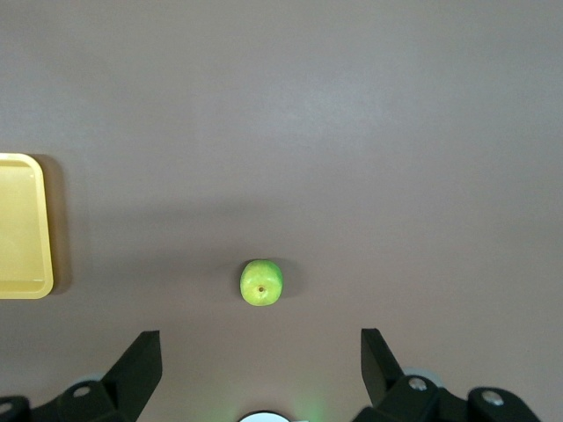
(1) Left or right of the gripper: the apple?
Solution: left
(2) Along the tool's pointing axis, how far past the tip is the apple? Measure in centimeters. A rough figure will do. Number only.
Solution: 42
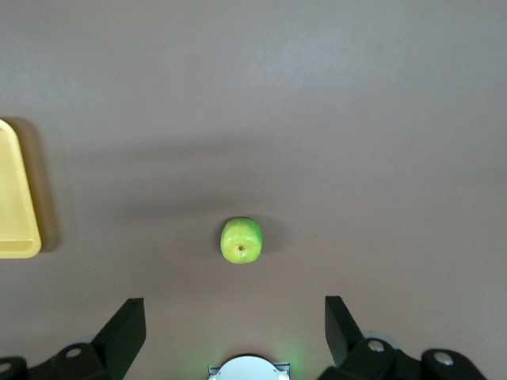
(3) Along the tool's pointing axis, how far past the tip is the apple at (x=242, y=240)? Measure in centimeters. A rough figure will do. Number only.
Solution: 37
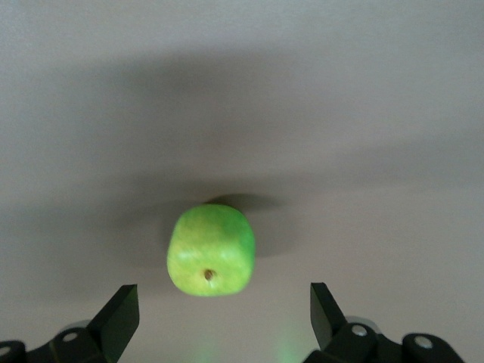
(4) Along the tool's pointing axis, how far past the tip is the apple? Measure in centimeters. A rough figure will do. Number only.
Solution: 7
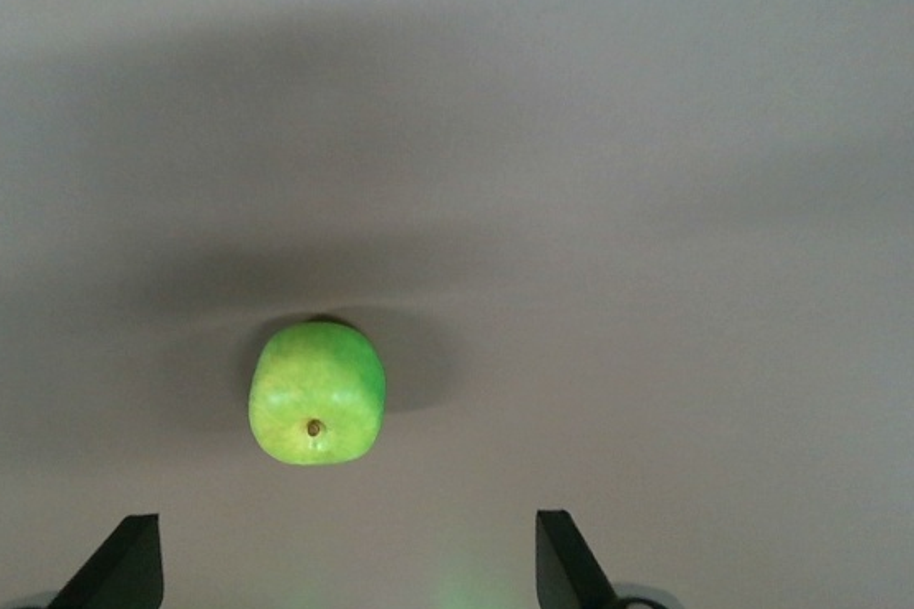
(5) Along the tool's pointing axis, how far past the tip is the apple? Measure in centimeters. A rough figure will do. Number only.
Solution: 17
